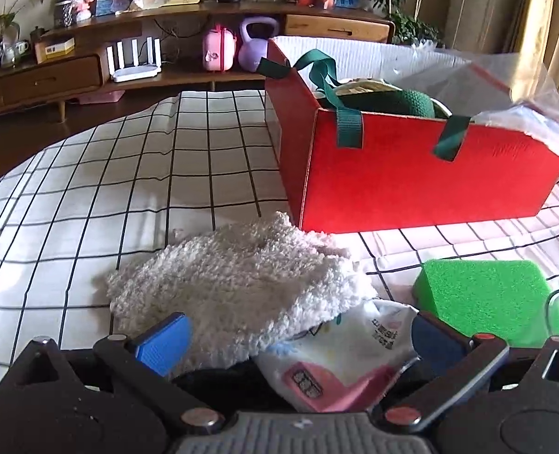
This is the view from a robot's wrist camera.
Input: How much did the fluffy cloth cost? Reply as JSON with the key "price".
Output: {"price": "can't tell from the photo"}
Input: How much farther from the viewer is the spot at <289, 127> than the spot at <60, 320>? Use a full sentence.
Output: The spot at <289, 127> is farther from the camera than the spot at <60, 320> by 79 millimetres.
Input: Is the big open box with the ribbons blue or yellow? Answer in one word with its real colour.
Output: Red
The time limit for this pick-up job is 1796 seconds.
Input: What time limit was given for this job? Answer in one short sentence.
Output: The time limit is 1796 seconds.
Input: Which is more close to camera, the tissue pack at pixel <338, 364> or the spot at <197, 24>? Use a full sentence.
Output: Weighing the tissue pack at pixel <338, 364> against the spot at <197, 24> for camera distance, the nearer is the tissue pack at pixel <338, 364>.
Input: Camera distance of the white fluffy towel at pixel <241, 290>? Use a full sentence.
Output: The depth of the white fluffy towel at pixel <241, 290> is 191 millimetres.
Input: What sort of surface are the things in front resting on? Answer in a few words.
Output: A white cloth with dark grid lines
